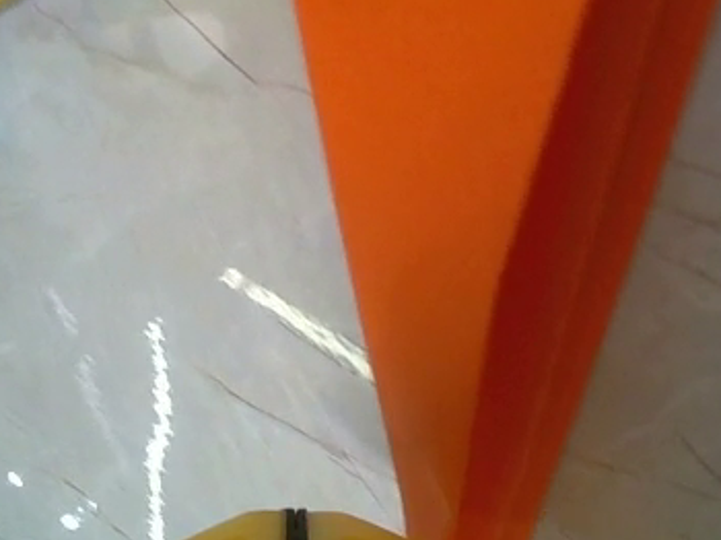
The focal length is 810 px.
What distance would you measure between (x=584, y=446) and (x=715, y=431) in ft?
0.044

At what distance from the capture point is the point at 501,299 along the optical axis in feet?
0.259

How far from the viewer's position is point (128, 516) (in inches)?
6.41

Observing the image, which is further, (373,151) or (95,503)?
(95,503)

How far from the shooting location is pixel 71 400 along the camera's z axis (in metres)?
0.159

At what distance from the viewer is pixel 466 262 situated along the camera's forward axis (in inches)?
3.15

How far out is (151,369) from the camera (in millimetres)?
133

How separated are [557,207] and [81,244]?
0.285 ft

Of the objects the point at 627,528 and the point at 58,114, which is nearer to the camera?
the point at 627,528

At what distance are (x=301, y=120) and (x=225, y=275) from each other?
2.9 centimetres

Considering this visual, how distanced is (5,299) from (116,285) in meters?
0.046

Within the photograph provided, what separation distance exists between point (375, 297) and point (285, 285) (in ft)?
0.055

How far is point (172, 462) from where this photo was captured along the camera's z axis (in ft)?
0.465

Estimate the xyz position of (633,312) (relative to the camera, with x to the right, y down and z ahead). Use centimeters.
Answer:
(2.4, 0.4, 7.4)

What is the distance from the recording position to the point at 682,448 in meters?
0.077

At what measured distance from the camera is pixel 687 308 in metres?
0.071

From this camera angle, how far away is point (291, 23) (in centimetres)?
8.5

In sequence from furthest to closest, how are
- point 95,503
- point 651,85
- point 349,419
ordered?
point 95,503
point 349,419
point 651,85

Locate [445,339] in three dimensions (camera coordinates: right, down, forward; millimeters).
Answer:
(9, 7, 85)

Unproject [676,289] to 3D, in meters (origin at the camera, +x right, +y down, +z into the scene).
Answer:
(0.027, 0.002, 0.071)

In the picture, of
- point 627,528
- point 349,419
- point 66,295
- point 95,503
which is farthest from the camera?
point 95,503

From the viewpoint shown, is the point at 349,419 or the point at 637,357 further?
the point at 349,419

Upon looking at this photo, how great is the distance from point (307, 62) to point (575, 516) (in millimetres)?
55
